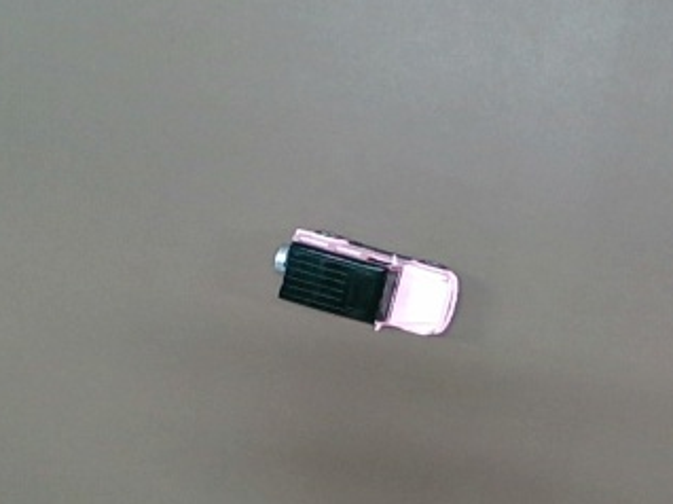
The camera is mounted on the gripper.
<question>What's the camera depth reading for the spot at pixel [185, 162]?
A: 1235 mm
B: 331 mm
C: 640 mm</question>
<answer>C</answer>
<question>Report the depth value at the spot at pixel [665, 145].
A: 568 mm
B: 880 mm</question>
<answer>A</answer>
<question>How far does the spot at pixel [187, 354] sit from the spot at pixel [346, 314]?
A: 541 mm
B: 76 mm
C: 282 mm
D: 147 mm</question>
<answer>D</answer>
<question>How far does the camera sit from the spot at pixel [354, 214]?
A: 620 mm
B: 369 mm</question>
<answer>A</answer>
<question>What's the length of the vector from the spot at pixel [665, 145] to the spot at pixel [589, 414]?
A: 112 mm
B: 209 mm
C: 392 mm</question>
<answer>B</answer>
